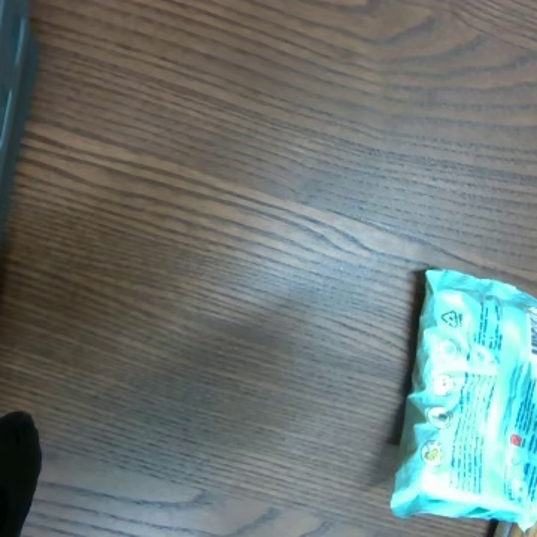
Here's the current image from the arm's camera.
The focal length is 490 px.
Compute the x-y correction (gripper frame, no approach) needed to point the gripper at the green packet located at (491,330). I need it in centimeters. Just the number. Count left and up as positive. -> (-10.6, -6.7)
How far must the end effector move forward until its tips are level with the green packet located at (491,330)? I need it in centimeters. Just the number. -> 14.2
